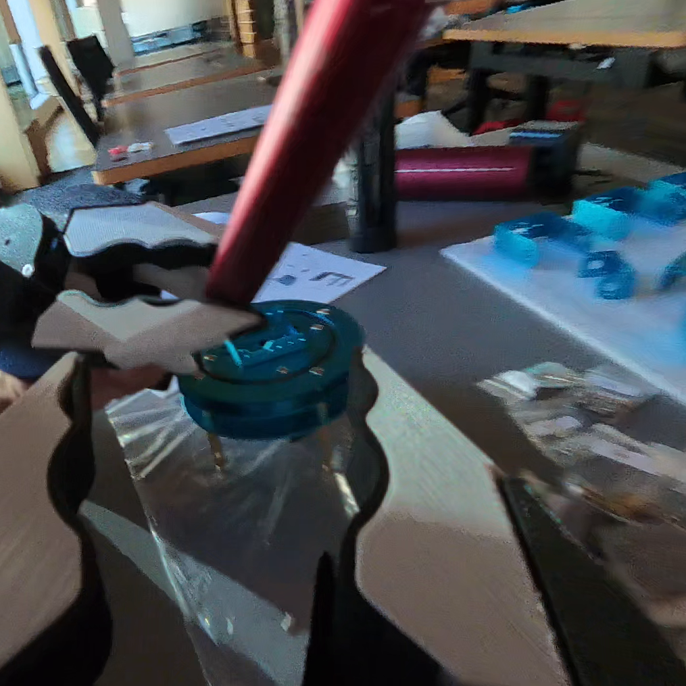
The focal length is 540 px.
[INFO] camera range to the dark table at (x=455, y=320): 503 mm.
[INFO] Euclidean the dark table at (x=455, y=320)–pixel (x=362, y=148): 214 mm.
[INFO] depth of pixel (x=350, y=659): 72 mm.
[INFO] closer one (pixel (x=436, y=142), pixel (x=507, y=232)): Pixel (x=507, y=232).
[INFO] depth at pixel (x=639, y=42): 1634 mm.
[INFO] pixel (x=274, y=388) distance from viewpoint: 304 mm.
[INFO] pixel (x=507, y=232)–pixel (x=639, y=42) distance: 1336 mm.
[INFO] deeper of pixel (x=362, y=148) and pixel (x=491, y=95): Pixel (x=491, y=95).
